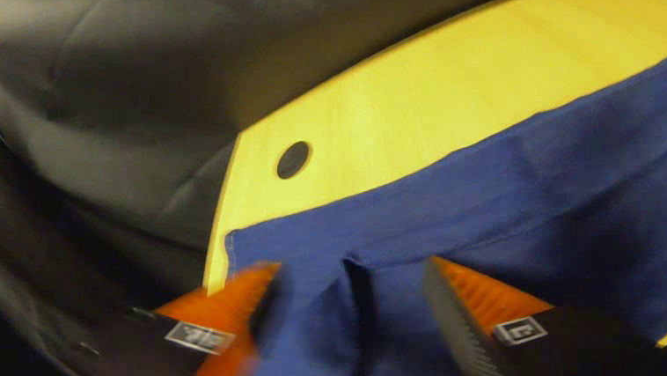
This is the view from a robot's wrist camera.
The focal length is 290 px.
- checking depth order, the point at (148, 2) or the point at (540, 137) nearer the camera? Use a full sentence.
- Checking the point at (148, 2) against the point at (540, 137), the one with less depth is the point at (540, 137).
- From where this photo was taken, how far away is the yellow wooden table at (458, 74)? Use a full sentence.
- From where the picture was taken, the yellow wooden table at (458, 74) is about 0.247 metres away.
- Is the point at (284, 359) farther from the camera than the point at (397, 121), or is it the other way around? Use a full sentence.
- When the point at (284, 359) and the point at (397, 121) are compared by camera distance, the farther is the point at (397, 121).
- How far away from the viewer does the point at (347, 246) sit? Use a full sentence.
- The estimated depth of the point at (347, 246) from the camera is 0.223 metres.
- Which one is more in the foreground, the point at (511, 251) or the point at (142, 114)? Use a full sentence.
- From the camera's viewpoint, the closer of the point at (511, 251) and the point at (142, 114) is the point at (511, 251).
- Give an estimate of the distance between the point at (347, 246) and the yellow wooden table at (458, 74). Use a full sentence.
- The estimated distance from the yellow wooden table at (458, 74) to the point at (347, 246) is 0.220 metres.
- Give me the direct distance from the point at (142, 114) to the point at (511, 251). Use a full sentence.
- A straight line from the point at (142, 114) to the point at (511, 251) would be 0.491 metres long.
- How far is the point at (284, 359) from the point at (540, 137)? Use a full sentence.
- The direct distance between the point at (284, 359) and the point at (540, 137) works out to 0.283 metres.
